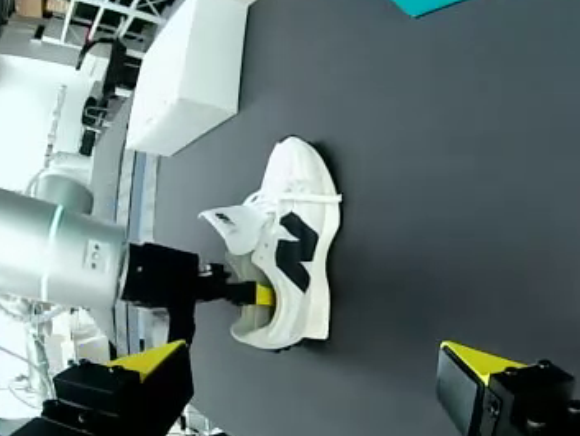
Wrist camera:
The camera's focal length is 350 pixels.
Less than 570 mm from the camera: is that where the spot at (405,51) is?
yes

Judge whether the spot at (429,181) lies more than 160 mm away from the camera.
yes

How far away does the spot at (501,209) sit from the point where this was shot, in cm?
about 29.6 cm

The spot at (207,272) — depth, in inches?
about 14.2 in

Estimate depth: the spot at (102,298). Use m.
about 0.289 m

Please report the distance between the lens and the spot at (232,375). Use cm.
about 63.1 cm

